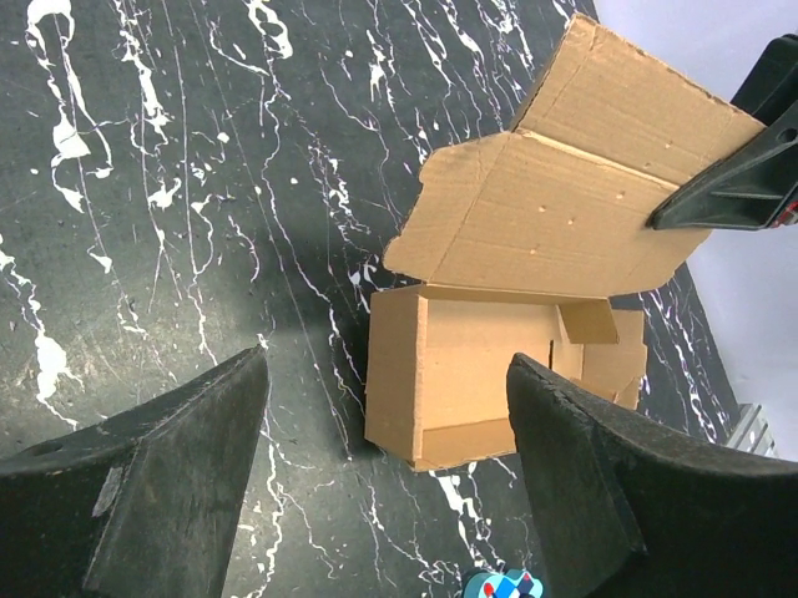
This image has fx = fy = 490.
1. Say whether the arm needs to shift left or right to align with the brown cardboard box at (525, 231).
right
2. What's the camera depth reading for the brown cardboard box?
262 mm
